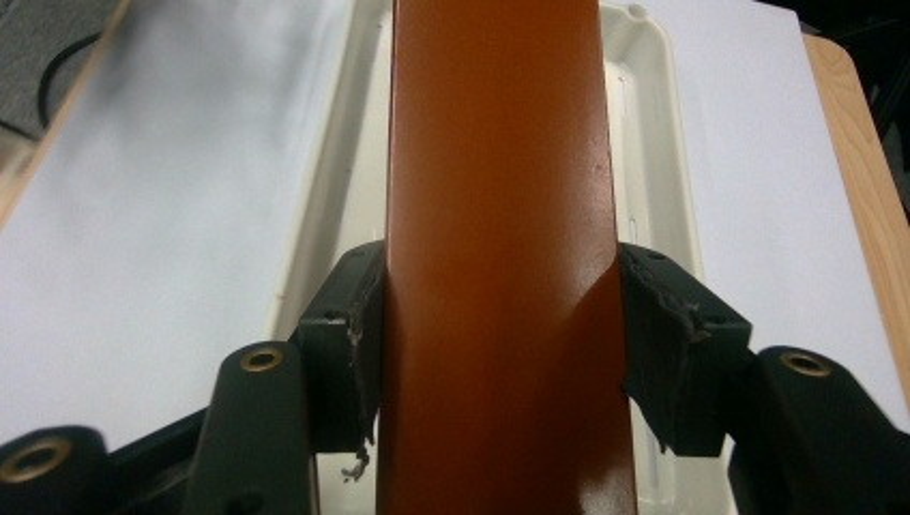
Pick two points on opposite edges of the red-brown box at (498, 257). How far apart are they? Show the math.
Actual size ~ 4.1 cm
Edges: (387, 257), (614, 257)
Apparent size = 614 - 387 = 227 px
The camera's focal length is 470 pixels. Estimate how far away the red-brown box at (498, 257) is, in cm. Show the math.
Distance from the camera = focal length * actual size / apparent size = 470 * 4.1 / 227 = 8.5 cm
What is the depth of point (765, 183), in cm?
32.0
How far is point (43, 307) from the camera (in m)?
0.211
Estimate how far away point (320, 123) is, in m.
0.232
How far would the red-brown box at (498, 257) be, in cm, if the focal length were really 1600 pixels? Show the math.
Distance from the camera = focal length * actual size / apparent size = 1600 * 4.1 / 227 = 28.9 cm
